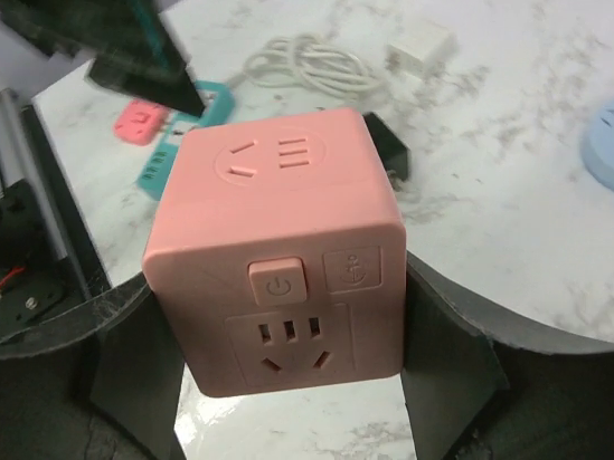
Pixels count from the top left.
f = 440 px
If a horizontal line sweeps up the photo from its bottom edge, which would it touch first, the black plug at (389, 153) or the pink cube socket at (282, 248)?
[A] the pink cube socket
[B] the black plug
A
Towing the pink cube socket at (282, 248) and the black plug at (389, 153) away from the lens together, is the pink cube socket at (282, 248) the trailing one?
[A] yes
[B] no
A
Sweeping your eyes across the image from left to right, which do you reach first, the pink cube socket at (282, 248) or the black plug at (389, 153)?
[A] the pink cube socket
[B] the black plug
A
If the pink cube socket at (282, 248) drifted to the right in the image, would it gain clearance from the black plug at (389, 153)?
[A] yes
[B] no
B
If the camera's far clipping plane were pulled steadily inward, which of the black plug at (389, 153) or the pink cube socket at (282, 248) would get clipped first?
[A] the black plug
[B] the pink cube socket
A
